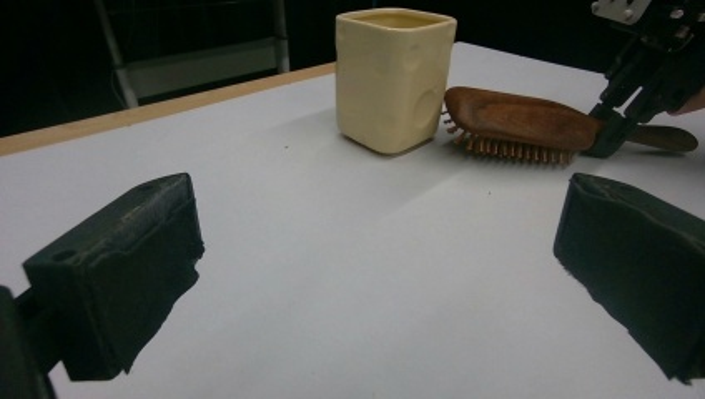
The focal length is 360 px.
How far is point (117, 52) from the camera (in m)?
1.359
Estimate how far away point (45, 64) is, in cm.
126.0
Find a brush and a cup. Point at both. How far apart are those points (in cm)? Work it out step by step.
Brush: at (519, 128), depth ~ 30.6 cm
Cup: at (393, 40), depth ~ 26.7 cm
Offset in the image plane ~ 12.6 cm
Depth offset = 30.6 - 26.7 = 3.9 cm
Straight-line distance = sqrt(offset in the image plane**2 + depth offset**2) = sqrt(12.6**2 + 3.9**2) = 13.2 cm
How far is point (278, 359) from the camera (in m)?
0.172
